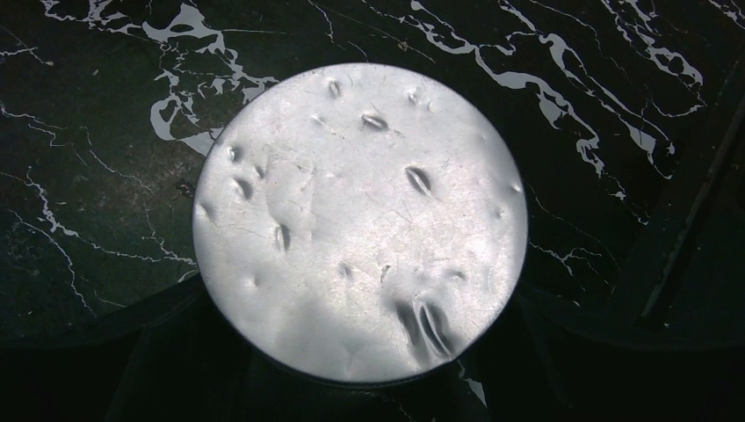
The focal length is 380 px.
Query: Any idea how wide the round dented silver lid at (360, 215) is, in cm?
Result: 8 centimeters.
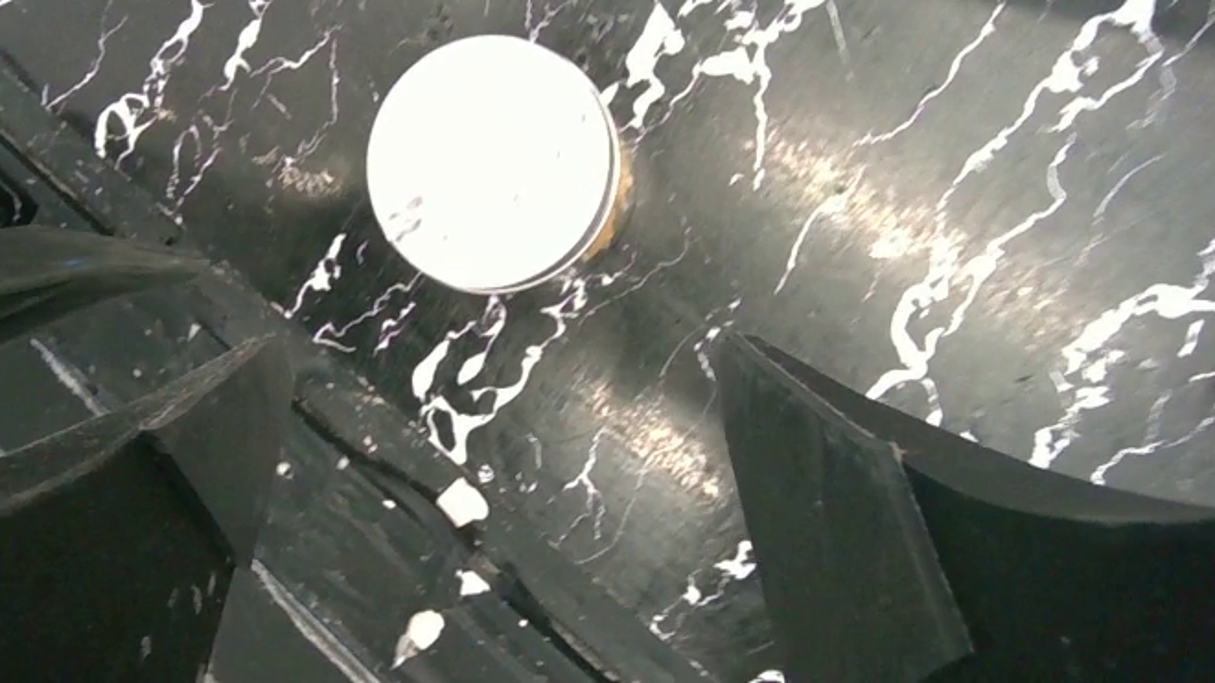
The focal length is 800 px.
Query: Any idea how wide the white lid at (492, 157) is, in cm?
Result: 8 centimeters.
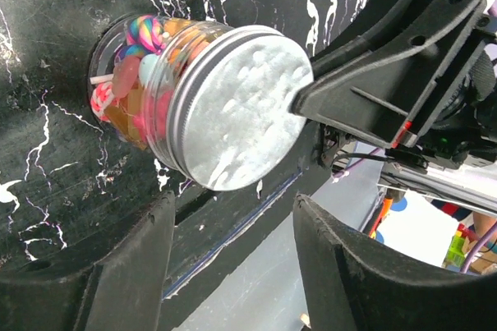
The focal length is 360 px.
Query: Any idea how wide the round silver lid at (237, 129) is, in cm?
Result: 8 centimeters.
